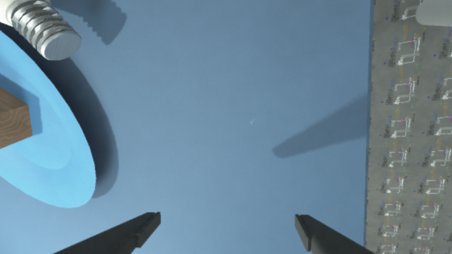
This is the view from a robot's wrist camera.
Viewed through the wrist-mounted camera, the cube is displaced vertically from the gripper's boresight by 2.2 in up.
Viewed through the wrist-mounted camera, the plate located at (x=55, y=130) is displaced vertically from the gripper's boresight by 1.8 in up.
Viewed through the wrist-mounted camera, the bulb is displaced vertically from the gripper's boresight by 4.8 in up.
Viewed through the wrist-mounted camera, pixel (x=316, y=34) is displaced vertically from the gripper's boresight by 4.0 in up.
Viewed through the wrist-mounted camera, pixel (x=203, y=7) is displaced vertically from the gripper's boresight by 4.8 in up.
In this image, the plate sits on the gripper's left.
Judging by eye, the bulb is 4.9 in from the camera.
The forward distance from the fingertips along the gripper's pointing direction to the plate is 4.0 in.
